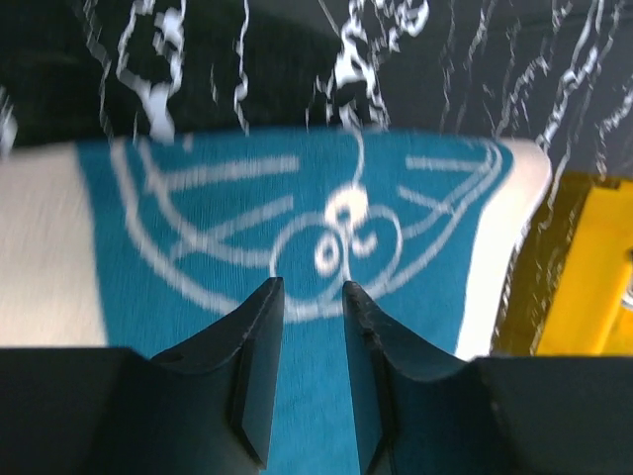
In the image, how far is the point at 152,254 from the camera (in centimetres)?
16.3

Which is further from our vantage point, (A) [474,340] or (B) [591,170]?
(B) [591,170]

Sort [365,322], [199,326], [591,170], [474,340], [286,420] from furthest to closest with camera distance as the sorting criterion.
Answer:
[591,170] > [474,340] > [286,420] > [199,326] > [365,322]

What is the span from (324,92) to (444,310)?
190 mm

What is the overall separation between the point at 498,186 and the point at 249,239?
18.7 centimetres

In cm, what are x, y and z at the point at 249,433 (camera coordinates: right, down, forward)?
(-1.4, 3.8, 7.6)

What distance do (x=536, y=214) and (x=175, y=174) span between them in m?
0.334

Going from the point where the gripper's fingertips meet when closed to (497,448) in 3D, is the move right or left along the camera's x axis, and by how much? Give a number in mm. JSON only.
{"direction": "right", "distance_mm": 16}

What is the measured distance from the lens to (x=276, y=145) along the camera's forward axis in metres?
0.172

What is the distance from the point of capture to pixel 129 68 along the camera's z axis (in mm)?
147

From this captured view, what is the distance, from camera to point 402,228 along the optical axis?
244mm

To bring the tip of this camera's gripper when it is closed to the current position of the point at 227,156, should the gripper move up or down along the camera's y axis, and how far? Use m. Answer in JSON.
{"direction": "up", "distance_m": 0.054}

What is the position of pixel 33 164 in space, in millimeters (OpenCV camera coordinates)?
(-100, -27, 133)

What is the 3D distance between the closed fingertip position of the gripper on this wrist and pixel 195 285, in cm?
6.3

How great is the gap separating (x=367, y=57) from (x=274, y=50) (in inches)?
2.18

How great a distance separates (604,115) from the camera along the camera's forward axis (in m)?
0.374

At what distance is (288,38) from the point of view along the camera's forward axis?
0.177 meters

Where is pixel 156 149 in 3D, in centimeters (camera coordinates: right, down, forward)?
(-6.2, -3.5, 14.7)

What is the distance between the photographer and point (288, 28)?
176 millimetres

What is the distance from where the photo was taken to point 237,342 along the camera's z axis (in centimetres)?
8.4

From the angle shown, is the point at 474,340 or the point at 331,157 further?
the point at 474,340

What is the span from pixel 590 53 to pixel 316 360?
34.2 centimetres

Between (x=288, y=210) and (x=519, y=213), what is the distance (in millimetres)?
205

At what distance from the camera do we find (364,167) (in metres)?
0.204

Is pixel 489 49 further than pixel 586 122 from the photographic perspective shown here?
No

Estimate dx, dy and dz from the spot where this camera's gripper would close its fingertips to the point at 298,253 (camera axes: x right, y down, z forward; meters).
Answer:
(-0.009, -0.013, 0.056)

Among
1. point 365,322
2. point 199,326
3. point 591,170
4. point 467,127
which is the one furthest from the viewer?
point 591,170
